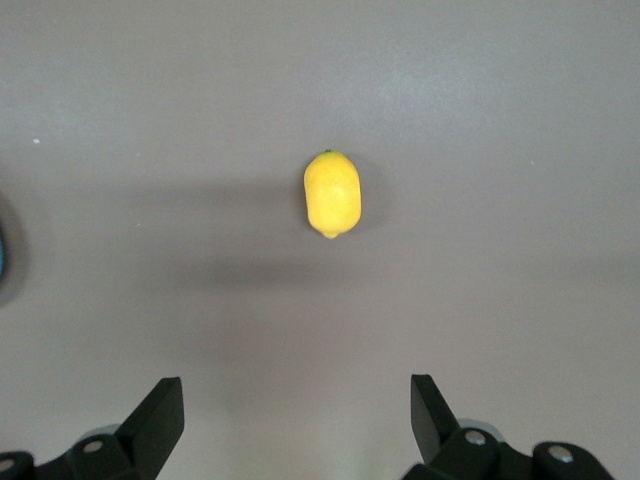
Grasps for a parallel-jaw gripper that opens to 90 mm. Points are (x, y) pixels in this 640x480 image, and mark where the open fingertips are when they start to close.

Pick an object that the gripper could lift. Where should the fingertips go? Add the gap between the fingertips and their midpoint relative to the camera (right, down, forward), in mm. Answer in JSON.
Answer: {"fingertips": [[297, 197], [369, 190]], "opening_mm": 78, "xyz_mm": [12, -52, 420]}

